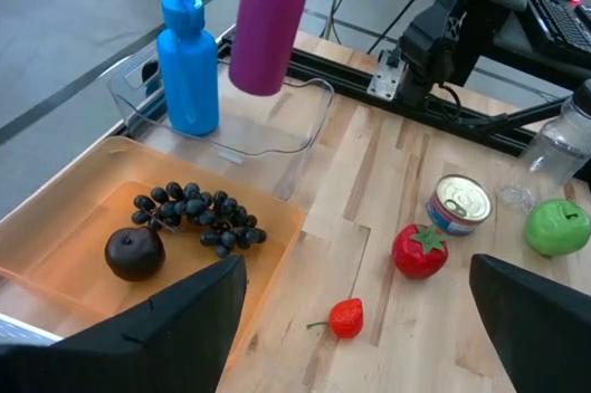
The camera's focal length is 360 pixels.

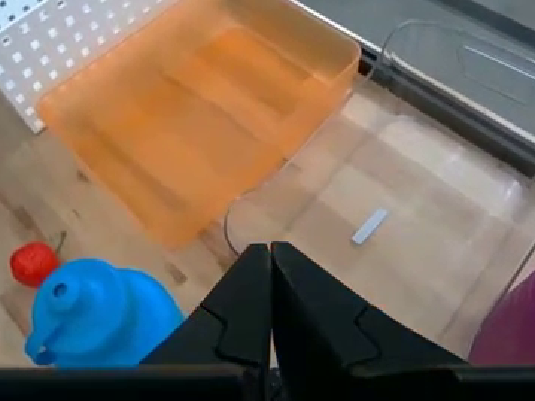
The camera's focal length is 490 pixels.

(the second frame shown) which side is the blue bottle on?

left

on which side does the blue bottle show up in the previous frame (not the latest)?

left

